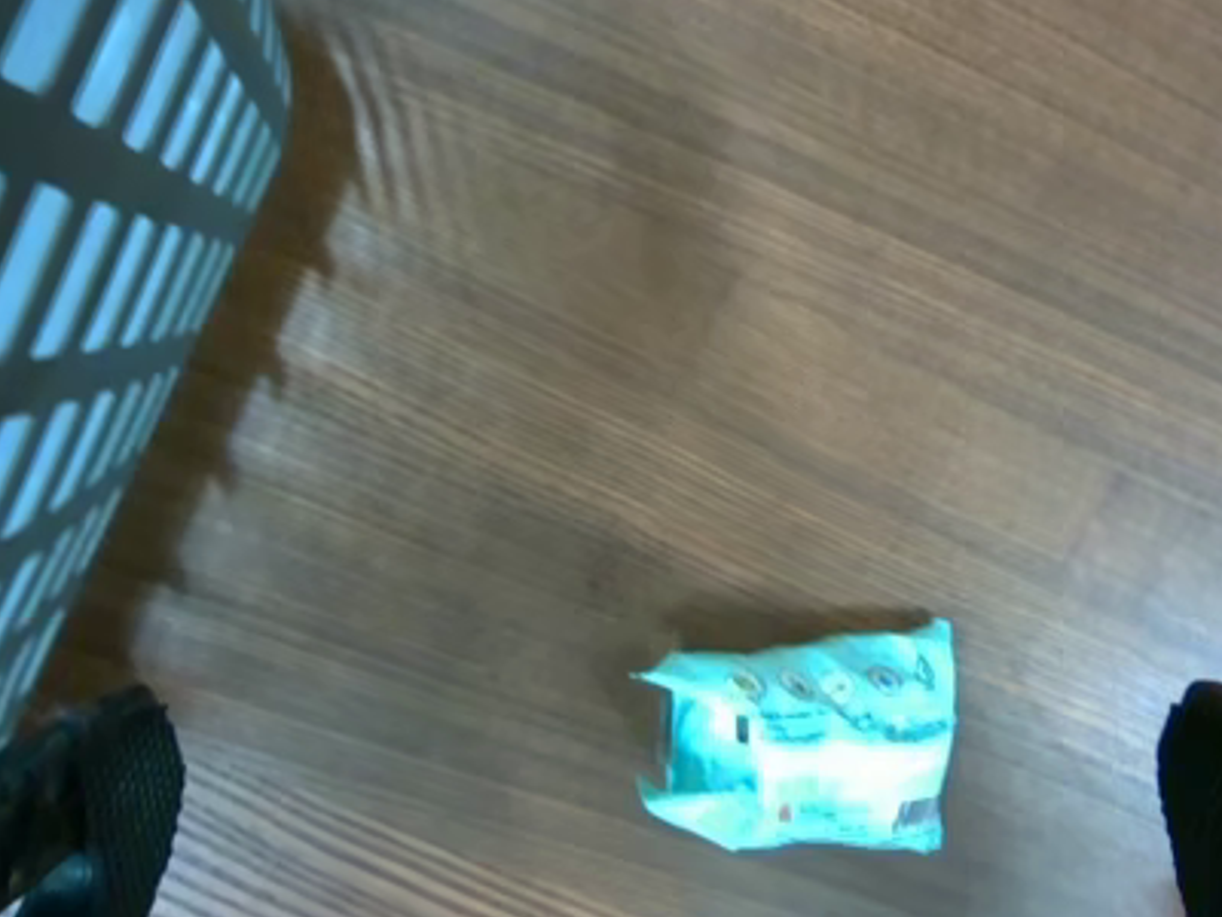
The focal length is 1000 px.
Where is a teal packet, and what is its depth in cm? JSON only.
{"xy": [811, 725], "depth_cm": 31.7}
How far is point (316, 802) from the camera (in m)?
0.329
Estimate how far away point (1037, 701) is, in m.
0.369
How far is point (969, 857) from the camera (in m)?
0.367
